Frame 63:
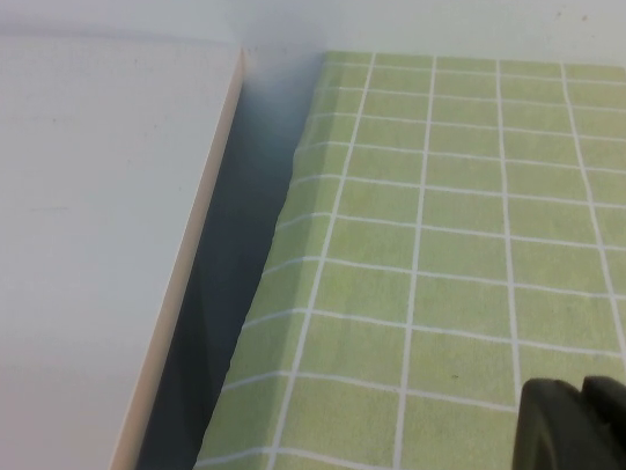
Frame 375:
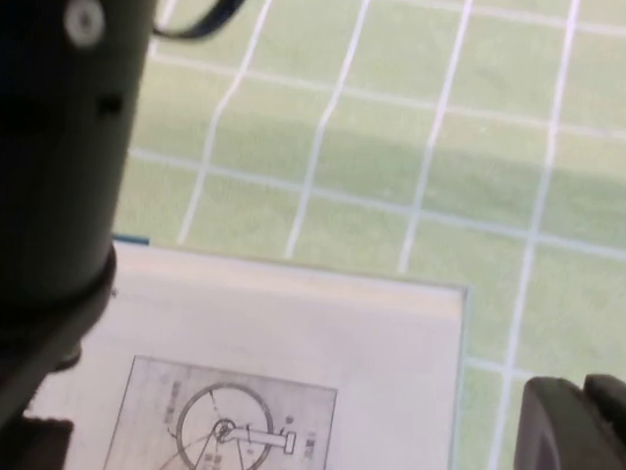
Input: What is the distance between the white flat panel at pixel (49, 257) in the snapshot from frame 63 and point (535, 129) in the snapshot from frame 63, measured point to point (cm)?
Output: 31.4 centimetres
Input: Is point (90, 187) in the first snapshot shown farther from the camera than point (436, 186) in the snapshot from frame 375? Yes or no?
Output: Yes
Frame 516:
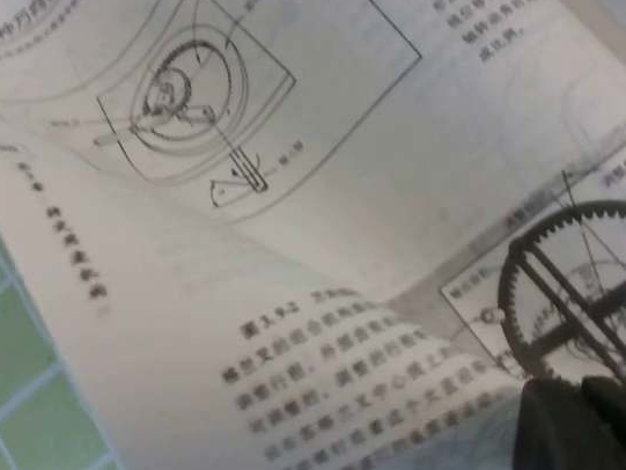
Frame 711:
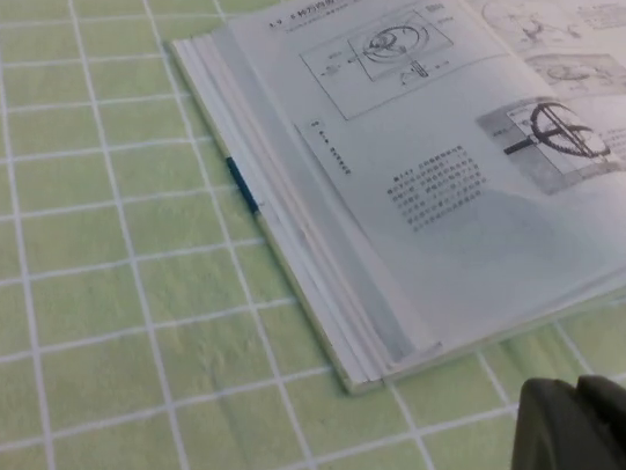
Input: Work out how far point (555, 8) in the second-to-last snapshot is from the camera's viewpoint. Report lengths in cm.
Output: 18.0 centimetres
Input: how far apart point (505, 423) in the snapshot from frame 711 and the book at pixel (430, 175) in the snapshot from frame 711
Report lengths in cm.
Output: 12.9 centimetres
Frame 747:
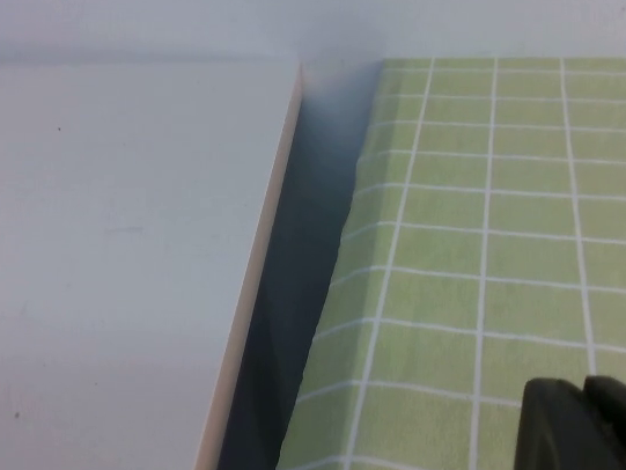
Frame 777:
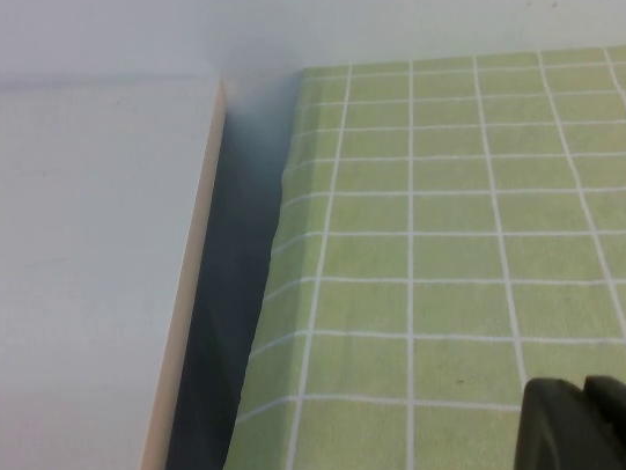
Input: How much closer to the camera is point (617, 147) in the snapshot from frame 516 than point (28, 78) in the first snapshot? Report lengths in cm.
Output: 36.1 centimetres
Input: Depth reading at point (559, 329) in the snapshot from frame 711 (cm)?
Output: 34.3 centimetres
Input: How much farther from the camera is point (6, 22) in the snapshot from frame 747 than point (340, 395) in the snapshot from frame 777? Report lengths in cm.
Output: 30.2 centimetres
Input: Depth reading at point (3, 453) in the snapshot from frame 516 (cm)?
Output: 28.0 centimetres
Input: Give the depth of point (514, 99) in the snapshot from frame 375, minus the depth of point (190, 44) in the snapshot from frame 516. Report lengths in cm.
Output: 4.2 centimetres
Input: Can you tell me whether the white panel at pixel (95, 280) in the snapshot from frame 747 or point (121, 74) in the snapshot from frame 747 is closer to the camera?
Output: The white panel at pixel (95, 280) in the snapshot from frame 747
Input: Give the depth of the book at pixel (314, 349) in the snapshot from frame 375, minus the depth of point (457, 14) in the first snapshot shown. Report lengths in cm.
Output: -31.3 centimetres
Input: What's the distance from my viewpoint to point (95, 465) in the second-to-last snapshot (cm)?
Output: 29.0 centimetres
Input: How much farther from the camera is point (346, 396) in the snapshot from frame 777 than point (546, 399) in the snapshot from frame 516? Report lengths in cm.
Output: 19.8 centimetres
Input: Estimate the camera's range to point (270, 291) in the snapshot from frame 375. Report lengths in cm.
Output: 23.3 centimetres
